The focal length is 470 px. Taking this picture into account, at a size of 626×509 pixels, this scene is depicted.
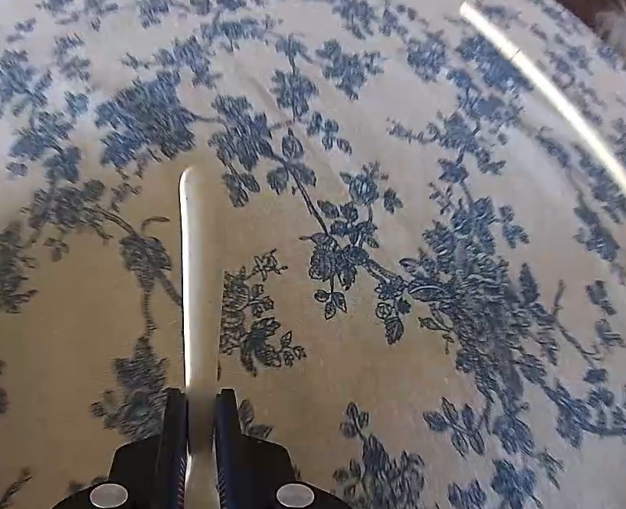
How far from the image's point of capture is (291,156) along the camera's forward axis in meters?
0.213

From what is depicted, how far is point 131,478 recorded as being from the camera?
0.262ft

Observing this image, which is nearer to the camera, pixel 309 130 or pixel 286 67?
pixel 309 130

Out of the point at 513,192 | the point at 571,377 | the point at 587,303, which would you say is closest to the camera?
the point at 571,377

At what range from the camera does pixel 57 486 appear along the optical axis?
0.124 meters

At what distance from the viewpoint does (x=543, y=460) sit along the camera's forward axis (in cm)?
15.5

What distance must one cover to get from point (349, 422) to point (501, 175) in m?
0.150

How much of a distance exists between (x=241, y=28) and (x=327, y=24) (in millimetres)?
56

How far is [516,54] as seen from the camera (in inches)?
5.96

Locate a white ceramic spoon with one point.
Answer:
(195, 295)

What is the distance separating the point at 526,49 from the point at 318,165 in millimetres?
229

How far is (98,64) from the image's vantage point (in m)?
0.239

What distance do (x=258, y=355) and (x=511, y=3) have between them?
0.394 metres

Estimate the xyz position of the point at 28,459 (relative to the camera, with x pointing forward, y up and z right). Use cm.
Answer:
(12.7, -7.0, -9.3)

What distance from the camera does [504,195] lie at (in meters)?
0.222

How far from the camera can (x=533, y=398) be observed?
0.551 ft

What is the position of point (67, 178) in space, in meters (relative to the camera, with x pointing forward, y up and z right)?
(0.190, 0.036, -0.109)

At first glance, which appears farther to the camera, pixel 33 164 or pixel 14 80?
pixel 14 80
